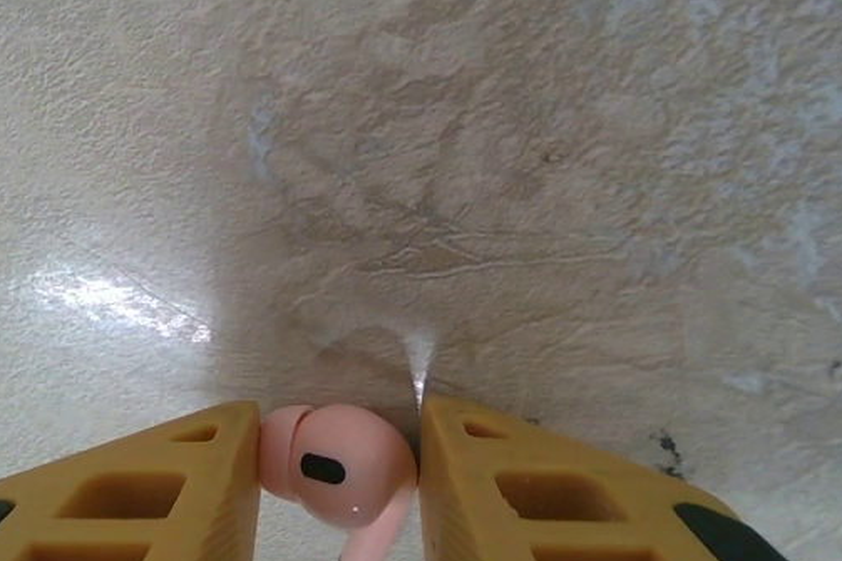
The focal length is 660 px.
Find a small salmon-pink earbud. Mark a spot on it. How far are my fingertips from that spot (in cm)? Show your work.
Where the fingertips would meet: at (342, 429), depth ≈ 9.4 cm
Small salmon-pink earbud: at (335, 459), depth ≈ 8.5 cm
Ahead = object depth - fingertip depth = 8.5 - 9.4 = -0.9 cm
Right of the fingertips ≈ -0.1 cm
Down from the fingertips ≈ 0.1 cm
Total distance = √(ahead² + right² + down²) = √((-0.9)² + (-0.1)² + 0.1²) = 0.9 cm
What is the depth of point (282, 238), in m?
0.087
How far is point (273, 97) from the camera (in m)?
0.080
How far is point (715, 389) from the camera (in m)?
0.083
